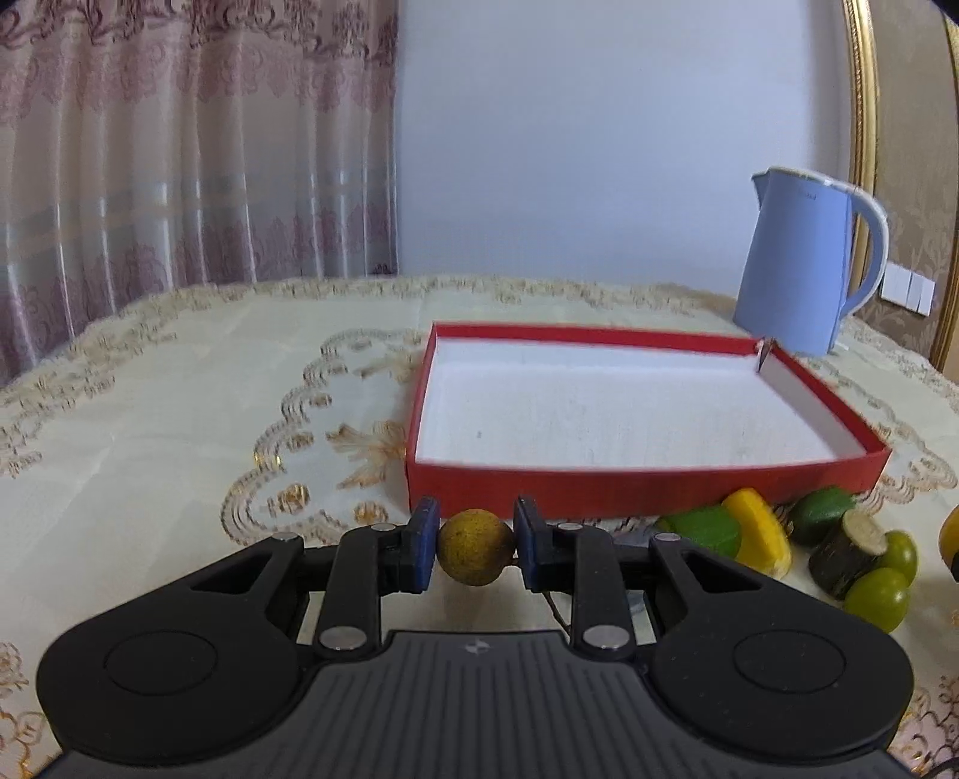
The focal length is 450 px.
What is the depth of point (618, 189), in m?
1.057
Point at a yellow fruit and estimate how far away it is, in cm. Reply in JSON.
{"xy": [764, 550], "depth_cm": 16.6}
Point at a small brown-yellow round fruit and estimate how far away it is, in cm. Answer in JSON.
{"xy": [474, 545], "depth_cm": 12.3}
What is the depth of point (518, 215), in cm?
117.7
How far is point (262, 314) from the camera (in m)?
0.471
